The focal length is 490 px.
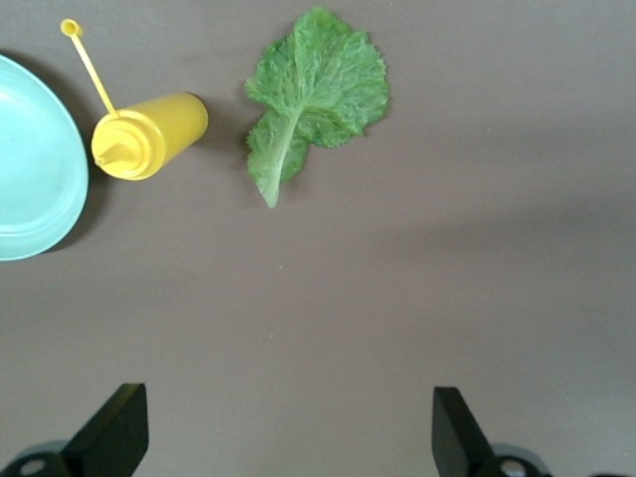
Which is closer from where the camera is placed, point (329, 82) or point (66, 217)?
point (329, 82)

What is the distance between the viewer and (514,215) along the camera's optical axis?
1.570 ft

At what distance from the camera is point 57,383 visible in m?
0.560

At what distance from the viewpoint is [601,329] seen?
1.721 ft

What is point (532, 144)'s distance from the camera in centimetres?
45.3

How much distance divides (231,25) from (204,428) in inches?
17.49

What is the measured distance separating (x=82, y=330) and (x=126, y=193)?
170 millimetres

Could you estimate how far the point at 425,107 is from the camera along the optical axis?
44.2cm

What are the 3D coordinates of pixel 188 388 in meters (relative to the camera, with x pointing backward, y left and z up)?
(-0.560, 0.147, -0.170)

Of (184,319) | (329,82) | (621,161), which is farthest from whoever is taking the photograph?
(184,319)

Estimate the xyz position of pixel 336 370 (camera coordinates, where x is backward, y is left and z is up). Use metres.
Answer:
(-0.549, -0.021, -0.147)

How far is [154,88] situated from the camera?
0.440 meters

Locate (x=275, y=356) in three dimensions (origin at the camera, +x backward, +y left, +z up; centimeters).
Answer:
(-54.3, 4.7, -13.0)

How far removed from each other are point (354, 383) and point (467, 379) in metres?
0.128

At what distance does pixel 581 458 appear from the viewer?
1.942 feet

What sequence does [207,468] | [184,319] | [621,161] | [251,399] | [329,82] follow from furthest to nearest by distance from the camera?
[207,468]
[251,399]
[184,319]
[621,161]
[329,82]

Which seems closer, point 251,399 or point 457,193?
point 457,193

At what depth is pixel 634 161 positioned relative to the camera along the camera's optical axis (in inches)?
17.97

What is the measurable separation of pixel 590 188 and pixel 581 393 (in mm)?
246

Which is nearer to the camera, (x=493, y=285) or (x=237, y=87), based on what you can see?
(x=237, y=87)

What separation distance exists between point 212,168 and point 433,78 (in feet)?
0.729

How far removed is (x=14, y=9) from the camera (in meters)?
0.416

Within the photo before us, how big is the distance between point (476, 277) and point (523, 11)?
255 mm
